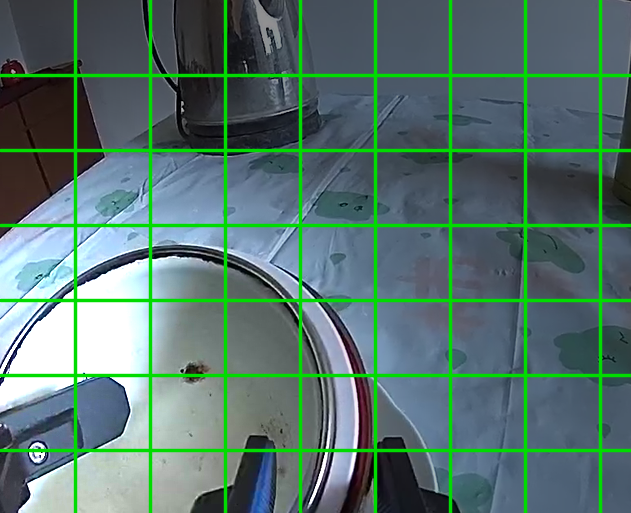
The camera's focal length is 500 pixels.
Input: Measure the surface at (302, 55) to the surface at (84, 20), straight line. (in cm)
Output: Estimated: 200.0 cm.
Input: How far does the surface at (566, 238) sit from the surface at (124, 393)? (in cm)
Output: ~31.3 cm
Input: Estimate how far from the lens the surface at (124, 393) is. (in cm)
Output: 13.3 cm.
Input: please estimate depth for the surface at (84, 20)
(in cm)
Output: Roughly 198.4 cm.
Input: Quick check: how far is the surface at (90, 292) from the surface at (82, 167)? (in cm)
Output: That's roughly 240.8 cm.
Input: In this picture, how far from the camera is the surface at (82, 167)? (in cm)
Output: The depth is 225.7 cm.
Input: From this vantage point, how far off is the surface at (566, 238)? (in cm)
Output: Estimated at 33.1 cm.
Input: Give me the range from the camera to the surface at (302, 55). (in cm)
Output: 53.6 cm from the camera.
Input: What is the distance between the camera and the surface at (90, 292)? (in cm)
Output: That's 14.9 cm.
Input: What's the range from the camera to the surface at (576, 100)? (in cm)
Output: I'd say 149.3 cm.
